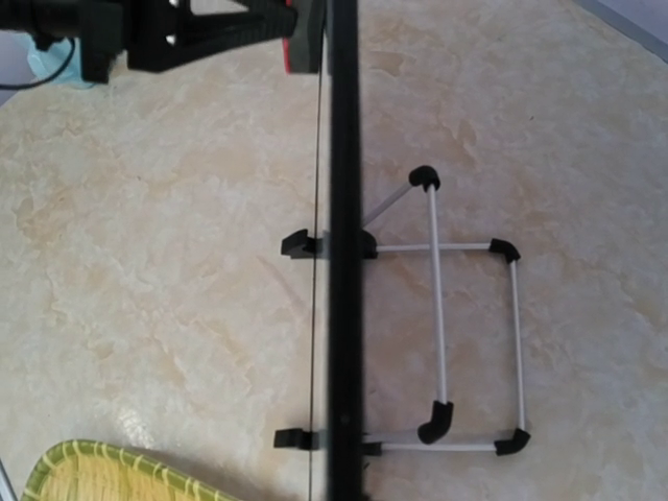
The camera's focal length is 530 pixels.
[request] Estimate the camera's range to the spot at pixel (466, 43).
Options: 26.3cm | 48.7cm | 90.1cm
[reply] 48.7cm
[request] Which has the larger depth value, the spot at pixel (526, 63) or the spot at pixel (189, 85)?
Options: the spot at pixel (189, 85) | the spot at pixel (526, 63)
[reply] the spot at pixel (189, 85)
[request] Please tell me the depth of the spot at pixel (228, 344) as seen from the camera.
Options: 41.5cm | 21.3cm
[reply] 41.5cm
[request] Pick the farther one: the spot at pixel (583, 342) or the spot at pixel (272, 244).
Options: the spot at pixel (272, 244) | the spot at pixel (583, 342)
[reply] the spot at pixel (272, 244)
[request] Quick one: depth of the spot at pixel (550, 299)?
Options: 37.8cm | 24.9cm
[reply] 37.8cm
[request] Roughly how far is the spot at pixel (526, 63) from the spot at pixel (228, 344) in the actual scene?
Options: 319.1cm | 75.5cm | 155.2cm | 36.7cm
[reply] 36.7cm
